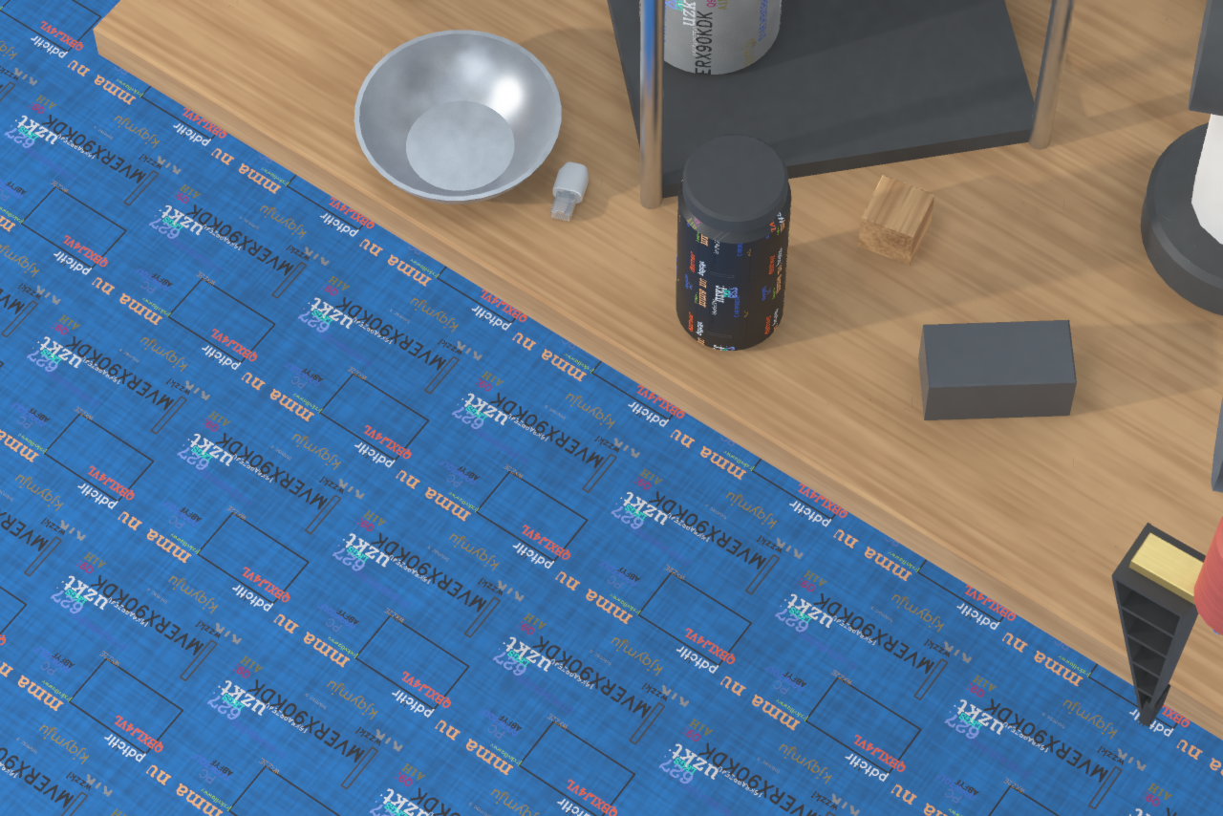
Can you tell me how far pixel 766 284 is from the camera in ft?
6.48

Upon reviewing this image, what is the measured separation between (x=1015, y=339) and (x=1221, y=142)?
15.8 cm

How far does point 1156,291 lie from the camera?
80.70 inches

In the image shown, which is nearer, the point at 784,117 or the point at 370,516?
the point at 784,117

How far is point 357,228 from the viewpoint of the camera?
307.7cm

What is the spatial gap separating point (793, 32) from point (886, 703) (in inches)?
34.03

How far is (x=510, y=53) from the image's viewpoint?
2098mm

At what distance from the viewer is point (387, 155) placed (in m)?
2.08

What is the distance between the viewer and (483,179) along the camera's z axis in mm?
2087

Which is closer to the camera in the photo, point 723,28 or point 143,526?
point 723,28

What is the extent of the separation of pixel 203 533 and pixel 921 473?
1.07 m

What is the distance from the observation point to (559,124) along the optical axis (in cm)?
206.6

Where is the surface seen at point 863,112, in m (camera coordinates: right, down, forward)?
(0.150, -0.176, 2.097)

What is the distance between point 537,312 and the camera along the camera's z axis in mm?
2066

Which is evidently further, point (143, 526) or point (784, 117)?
point (143, 526)

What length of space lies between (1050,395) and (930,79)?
232mm

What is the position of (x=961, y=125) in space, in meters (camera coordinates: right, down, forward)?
(0.208, -0.167, 2.092)
